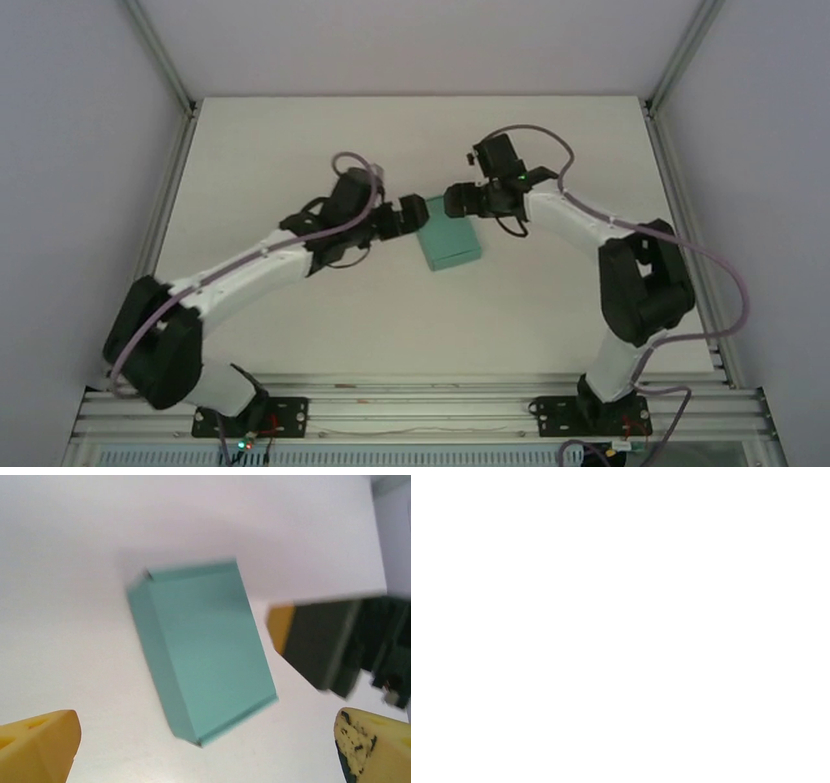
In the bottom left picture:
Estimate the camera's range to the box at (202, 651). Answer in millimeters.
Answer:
212 mm.
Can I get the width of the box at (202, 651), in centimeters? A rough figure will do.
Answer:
11 cm.
